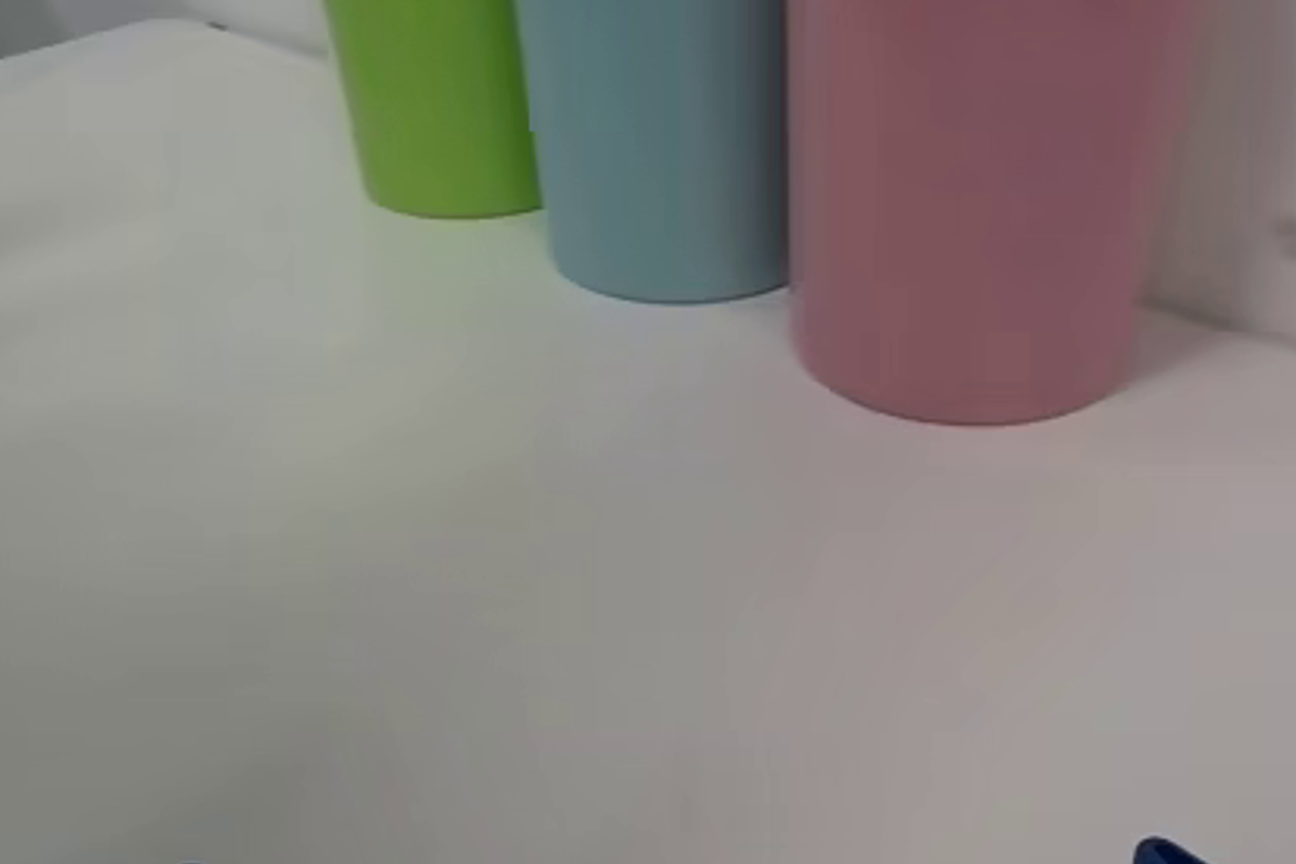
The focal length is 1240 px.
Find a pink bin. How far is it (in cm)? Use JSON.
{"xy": [990, 20], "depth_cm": 40.4}
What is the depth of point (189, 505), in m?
0.481
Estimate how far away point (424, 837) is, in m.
0.348
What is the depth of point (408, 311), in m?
0.603
